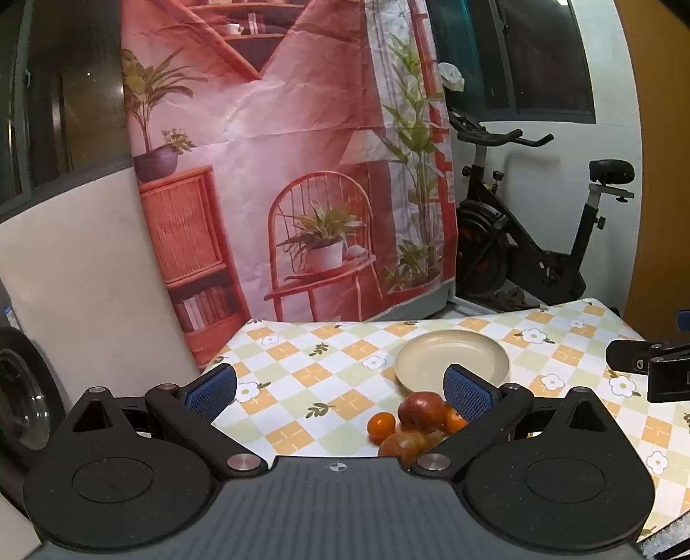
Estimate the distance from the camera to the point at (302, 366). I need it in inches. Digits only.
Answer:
24
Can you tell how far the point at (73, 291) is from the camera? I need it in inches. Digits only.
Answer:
35
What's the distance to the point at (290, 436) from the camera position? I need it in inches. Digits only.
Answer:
17
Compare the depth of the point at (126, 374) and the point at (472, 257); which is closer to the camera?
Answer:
point at (126, 374)
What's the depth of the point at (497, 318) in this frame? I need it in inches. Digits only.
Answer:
26
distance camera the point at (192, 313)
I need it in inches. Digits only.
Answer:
35
